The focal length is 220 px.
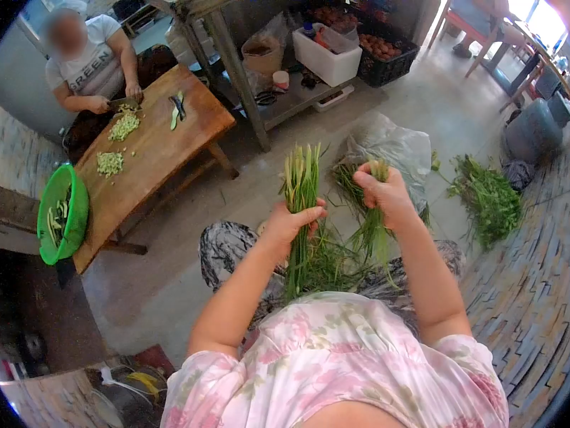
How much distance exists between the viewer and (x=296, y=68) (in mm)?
877

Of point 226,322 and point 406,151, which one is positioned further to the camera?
point 406,151

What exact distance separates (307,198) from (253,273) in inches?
5.86

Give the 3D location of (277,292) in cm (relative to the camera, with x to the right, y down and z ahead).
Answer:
(-1.8, 17.7, 47.5)

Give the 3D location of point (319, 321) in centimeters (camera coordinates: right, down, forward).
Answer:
(5.6, 17.5, 32.3)

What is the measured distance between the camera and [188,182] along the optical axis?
2.541 ft

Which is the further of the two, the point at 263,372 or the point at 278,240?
the point at 278,240

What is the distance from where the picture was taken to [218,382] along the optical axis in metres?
0.170

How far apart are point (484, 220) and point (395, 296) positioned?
0.834m

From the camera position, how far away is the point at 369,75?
794 millimetres

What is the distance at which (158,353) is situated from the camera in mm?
802

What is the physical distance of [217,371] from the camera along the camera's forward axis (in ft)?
0.622

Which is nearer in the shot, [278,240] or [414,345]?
[414,345]

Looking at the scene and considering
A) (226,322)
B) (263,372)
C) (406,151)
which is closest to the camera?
(263,372)

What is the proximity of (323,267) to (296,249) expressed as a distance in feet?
1.587

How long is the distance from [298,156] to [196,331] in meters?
0.320

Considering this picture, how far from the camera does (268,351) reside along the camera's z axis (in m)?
0.239

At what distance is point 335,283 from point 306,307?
1.681 ft

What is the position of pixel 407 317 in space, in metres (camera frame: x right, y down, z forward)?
(0.291, 0.244, 0.417)

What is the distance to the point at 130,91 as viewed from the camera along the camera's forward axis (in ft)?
2.128

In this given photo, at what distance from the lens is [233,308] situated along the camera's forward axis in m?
0.311

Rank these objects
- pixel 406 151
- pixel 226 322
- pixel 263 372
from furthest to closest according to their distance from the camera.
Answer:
pixel 406 151 → pixel 226 322 → pixel 263 372

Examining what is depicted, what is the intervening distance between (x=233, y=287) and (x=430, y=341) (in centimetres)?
33.2
